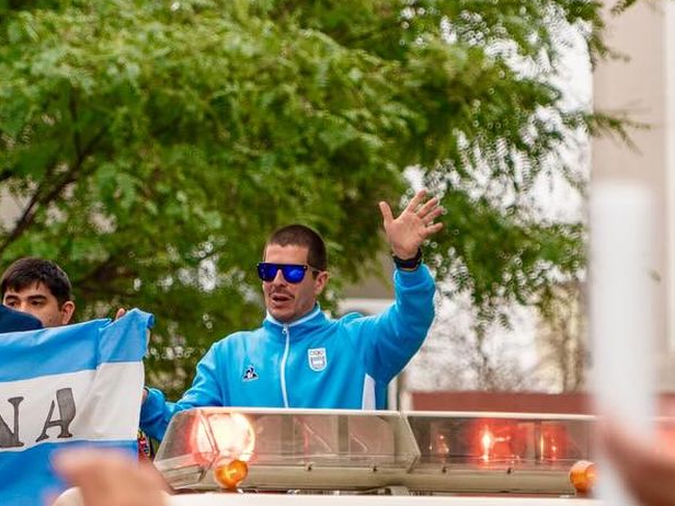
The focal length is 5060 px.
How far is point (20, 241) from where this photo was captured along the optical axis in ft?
113

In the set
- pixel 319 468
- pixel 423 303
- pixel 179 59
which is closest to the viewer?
pixel 319 468

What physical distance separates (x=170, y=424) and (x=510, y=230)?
102ft

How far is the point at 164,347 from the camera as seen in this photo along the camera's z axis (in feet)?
120

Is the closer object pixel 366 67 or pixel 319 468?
pixel 319 468

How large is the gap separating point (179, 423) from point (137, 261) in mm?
23357

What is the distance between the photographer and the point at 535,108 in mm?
42822

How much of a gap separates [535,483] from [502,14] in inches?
1138

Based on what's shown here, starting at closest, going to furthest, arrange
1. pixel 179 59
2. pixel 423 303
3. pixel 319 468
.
1. pixel 319 468
2. pixel 423 303
3. pixel 179 59

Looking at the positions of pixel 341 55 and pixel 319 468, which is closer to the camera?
pixel 319 468

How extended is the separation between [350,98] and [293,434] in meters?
23.6

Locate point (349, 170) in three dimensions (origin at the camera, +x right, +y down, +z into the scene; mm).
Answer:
(84, -608, 37184)

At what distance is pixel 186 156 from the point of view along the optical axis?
112 feet

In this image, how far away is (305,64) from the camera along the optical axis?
35097 mm

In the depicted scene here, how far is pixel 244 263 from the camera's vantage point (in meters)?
35.6

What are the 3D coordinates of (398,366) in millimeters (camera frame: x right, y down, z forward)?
(191, 355, 15846)

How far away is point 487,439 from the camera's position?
1242 centimetres

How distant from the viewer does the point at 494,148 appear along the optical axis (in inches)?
1682

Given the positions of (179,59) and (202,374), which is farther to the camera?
(179,59)

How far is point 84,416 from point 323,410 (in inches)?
113

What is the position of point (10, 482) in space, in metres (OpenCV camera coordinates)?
(-1.00, 0.70, 15.36)

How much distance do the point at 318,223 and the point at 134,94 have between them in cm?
301

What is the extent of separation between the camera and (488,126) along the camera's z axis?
41.5m
